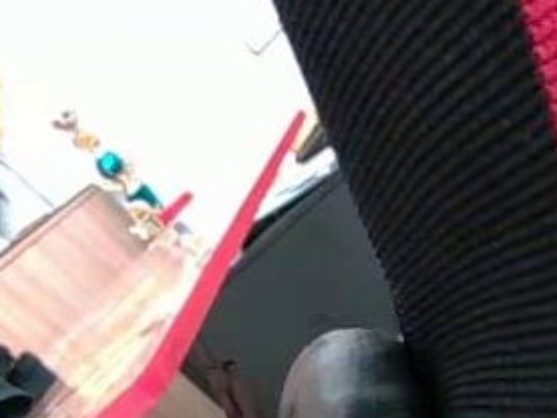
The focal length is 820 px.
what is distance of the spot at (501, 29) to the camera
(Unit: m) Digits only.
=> 0.059
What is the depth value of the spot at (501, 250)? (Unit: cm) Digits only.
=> 6.0
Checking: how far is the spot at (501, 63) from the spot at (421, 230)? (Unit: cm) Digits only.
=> 1.7
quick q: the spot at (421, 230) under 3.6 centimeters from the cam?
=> No
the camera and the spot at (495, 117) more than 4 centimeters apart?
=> Yes
